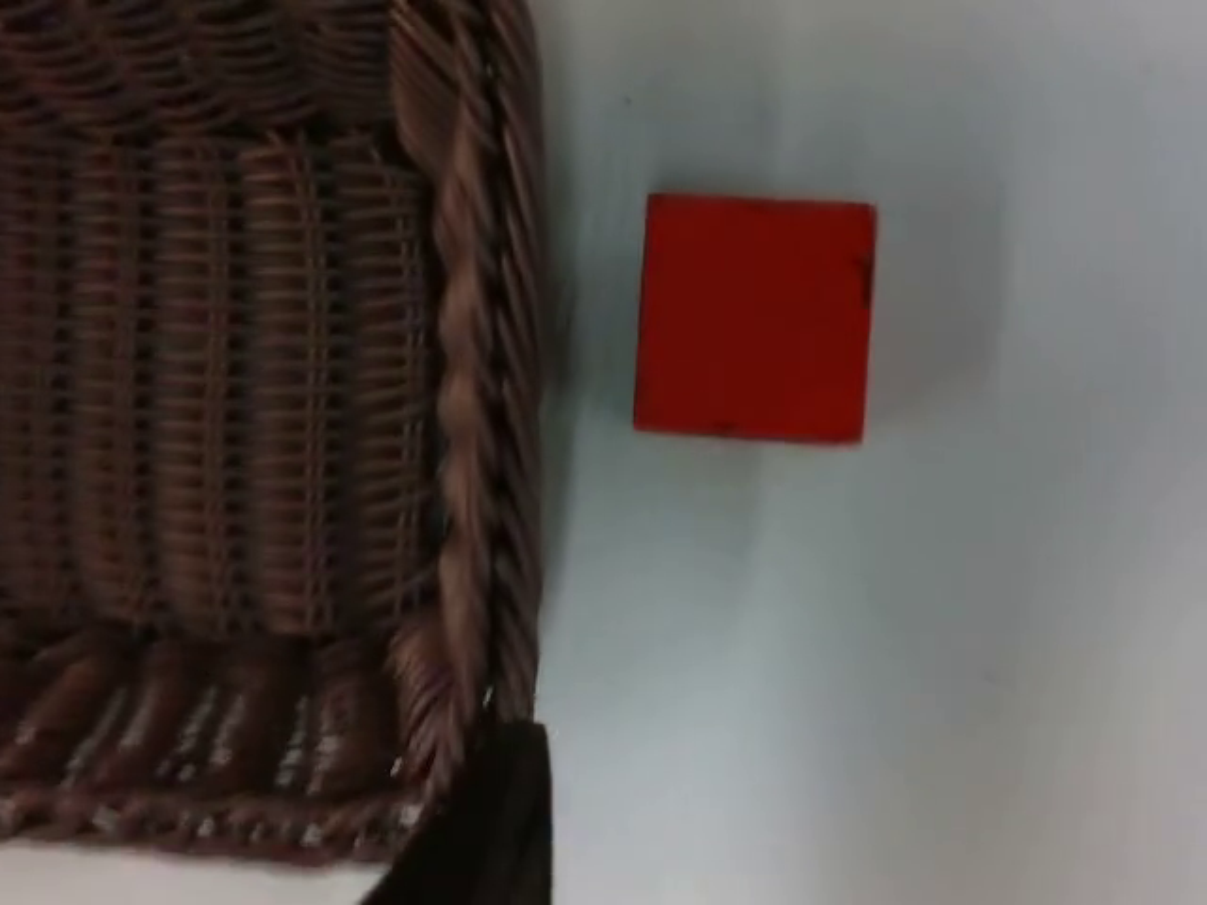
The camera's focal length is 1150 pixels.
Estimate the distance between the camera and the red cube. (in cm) 23.7 centimeters
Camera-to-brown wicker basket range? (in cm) 28.6 centimeters
